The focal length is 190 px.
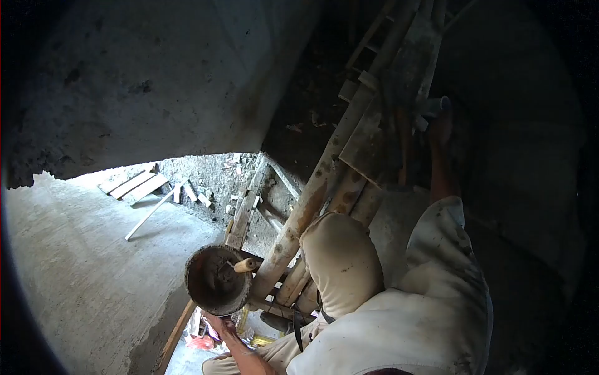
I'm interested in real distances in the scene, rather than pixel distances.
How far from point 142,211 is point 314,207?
1905 millimetres

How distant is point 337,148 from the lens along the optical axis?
58.7cm

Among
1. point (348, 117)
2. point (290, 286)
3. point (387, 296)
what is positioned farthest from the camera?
point (290, 286)

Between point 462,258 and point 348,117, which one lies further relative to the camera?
point 348,117

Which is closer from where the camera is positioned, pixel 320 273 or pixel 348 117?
pixel 320 273

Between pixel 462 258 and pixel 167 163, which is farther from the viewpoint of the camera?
pixel 167 163

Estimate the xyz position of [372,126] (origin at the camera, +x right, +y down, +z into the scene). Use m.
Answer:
(0.219, -0.194, 0.522)

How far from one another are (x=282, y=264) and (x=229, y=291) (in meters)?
0.236

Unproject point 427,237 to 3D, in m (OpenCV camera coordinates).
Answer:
(0.223, 0.079, 0.273)

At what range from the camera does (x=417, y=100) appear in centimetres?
51.9

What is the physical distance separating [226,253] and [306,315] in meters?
0.425

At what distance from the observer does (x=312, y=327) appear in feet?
1.481

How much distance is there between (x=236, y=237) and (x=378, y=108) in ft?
2.387

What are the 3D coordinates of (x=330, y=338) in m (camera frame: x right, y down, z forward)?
(0.055, 0.259, 0.262)

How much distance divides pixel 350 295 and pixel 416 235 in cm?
16.9

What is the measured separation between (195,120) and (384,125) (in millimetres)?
539

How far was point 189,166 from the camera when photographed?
6.782ft

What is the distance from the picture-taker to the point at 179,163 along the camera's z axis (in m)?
2.054

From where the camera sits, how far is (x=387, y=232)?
0.996 m

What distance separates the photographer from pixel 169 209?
6.003 ft

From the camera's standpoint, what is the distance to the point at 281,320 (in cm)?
66.1

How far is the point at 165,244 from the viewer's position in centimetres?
130.2

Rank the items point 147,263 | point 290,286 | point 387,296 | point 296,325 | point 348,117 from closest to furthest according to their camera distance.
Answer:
point 387,296, point 296,325, point 348,117, point 290,286, point 147,263
